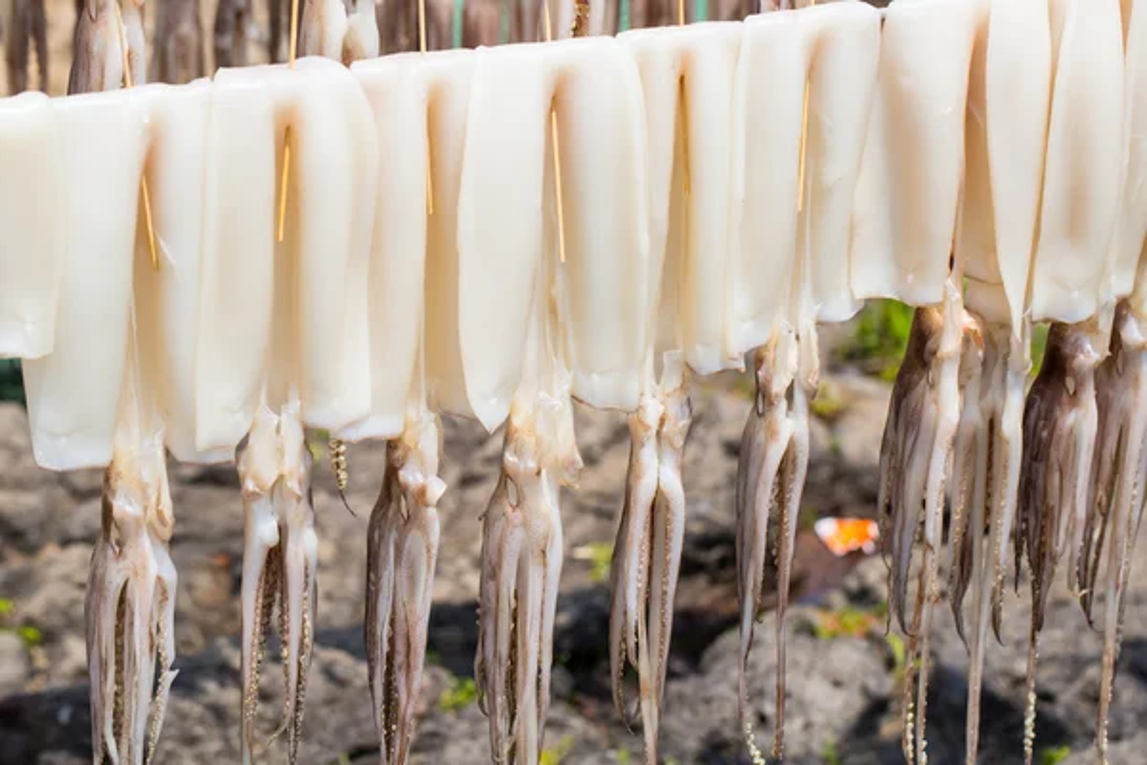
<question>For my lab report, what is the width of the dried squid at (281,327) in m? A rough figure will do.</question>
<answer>about 0.1 m</answer>
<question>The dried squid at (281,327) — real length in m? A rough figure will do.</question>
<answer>about 0.4 m</answer>
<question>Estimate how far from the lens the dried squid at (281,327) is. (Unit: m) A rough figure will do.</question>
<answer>about 1.5 m</answer>
